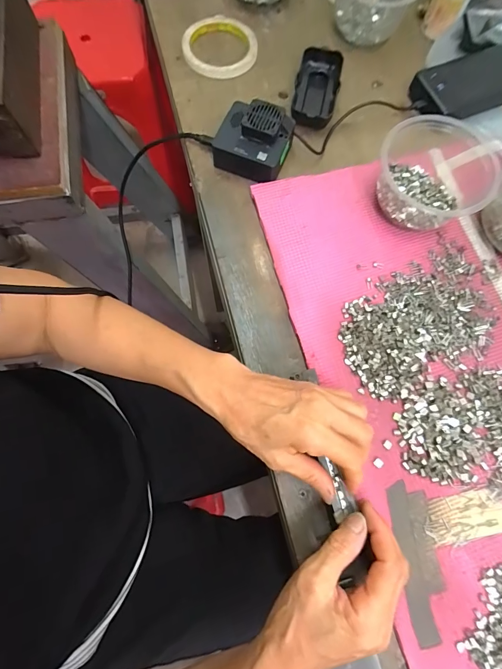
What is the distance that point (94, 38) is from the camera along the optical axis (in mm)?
788

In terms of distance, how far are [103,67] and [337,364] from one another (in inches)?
38.12

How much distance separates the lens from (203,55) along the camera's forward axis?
44.5cm

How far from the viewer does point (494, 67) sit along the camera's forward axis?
429mm

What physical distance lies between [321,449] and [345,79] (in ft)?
1.49

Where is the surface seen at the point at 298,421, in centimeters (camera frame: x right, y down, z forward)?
(3.4, 6.3, 24.6)

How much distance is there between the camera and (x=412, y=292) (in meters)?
0.35

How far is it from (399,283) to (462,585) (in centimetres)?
27.8

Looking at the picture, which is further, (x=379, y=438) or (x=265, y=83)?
(x=265, y=83)

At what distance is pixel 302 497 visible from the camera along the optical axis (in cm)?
31.2

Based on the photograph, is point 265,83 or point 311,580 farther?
point 265,83

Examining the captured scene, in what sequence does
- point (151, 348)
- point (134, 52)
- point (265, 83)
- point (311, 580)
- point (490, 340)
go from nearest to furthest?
1. point (311, 580)
2. point (151, 348)
3. point (490, 340)
4. point (265, 83)
5. point (134, 52)

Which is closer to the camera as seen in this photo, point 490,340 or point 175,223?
point 490,340

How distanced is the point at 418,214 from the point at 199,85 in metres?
0.32

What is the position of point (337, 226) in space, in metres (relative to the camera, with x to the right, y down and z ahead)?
(0.097, -0.122, 0.380)

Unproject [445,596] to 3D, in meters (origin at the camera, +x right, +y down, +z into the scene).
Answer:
(0.164, 0.221, 0.284)

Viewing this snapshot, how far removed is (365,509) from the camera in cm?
26.9

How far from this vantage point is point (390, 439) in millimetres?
316

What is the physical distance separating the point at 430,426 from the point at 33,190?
53.2cm

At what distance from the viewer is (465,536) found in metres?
0.30

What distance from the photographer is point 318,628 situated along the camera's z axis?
0.749 ft

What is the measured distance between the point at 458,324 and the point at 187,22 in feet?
1.68

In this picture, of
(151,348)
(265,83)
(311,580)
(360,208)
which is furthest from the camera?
(265,83)
